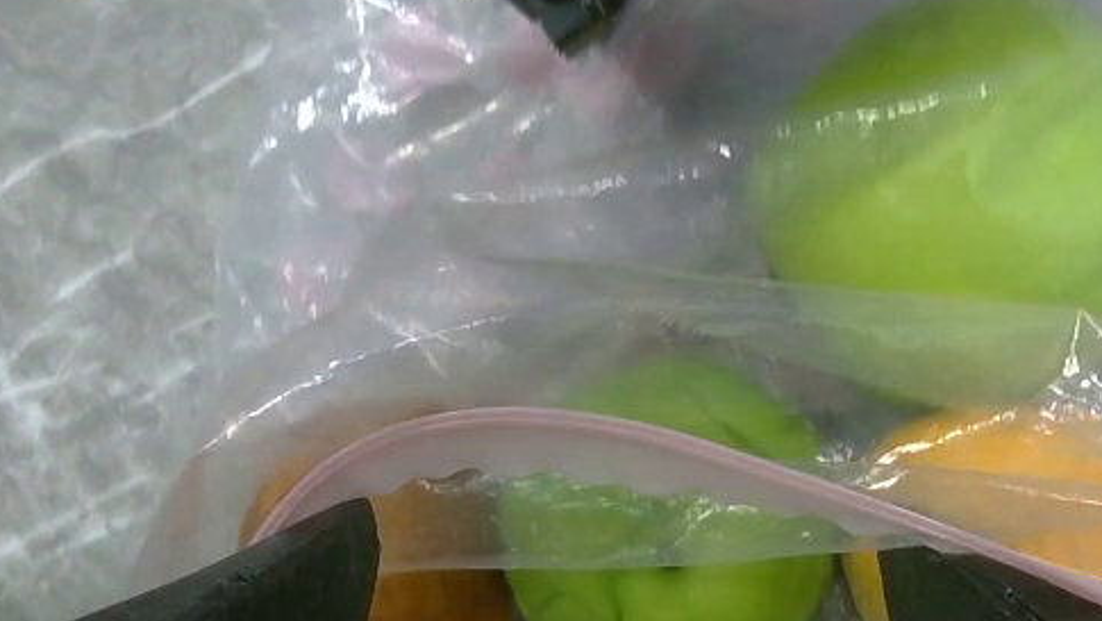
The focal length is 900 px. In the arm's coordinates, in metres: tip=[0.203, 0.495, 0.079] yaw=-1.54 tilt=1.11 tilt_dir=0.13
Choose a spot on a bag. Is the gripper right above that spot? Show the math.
Bag: pixel (869, 255)
Going straight down, the gripper lands at: (636, 532)
Error right in the picture ≈ 0.044 m
Error up in the picture ≈ 0.053 m
Picture right, in the arm's axes = (cos(yaw), sin(yaw)) = (cos(-1.54), sin(-1.54)) = (0.031, -1.000)
Picture up, in the arm's axes = (-sin(yaw), cos(yaw)) = (1.000, 0.031)
Move = error right × picture right + error up × picture up = 0.044 × (0.031, -1.000) + 0.053 × (1.000, 0.031) = (0.054, -0.042) m
Target = tip + move = (0.203, 0.495) + (0.054, -0.042) = (0.257, 0.453) m
Distance to move = √(0.054² + (-0.042)²) = 0.068 m
Lined up (within 0.02 m)? 0.068 ≥ 0.02, so no
